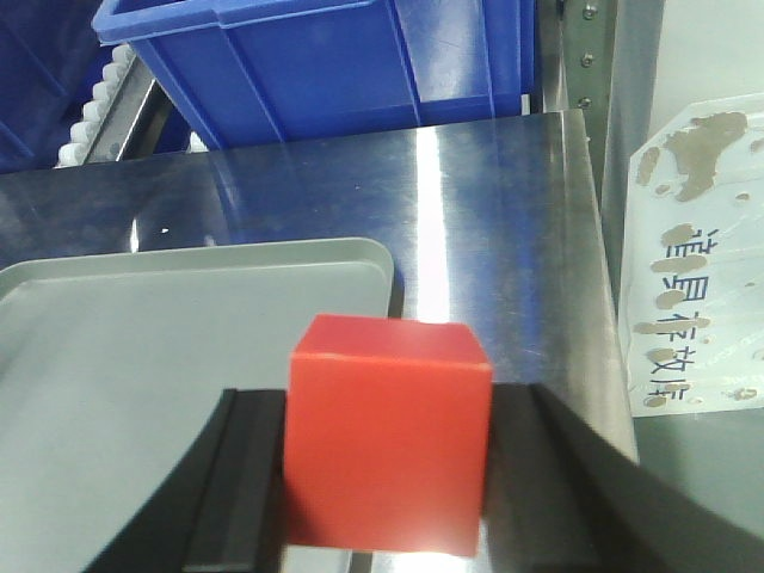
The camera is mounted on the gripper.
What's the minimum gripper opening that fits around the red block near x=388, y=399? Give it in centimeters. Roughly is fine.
approximately 3 cm
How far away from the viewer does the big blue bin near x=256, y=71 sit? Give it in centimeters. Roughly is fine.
approximately 51 cm
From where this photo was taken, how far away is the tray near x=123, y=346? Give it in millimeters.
approximately 415 mm
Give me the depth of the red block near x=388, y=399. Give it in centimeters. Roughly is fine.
approximately 10 cm
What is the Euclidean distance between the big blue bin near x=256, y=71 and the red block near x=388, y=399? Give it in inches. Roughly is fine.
approximately 18 in
